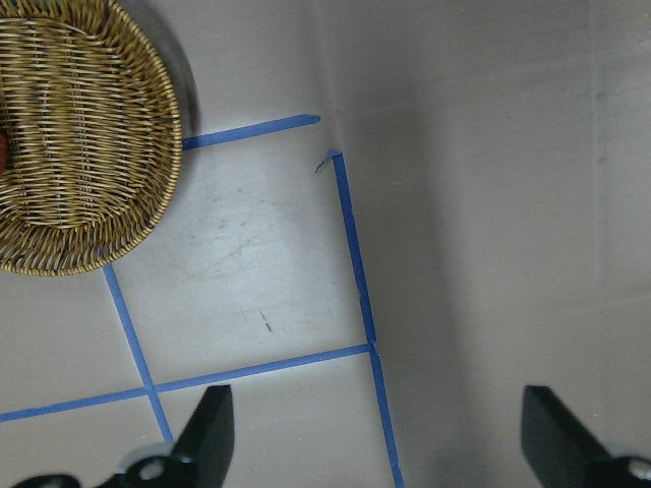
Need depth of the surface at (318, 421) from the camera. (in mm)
503 millimeters
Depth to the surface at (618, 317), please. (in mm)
486 millimeters
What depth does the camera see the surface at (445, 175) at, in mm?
437 millimeters
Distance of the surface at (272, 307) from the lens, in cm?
46 centimeters
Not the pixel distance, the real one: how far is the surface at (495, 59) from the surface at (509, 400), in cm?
35 centimeters
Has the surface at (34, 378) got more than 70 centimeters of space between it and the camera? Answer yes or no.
No
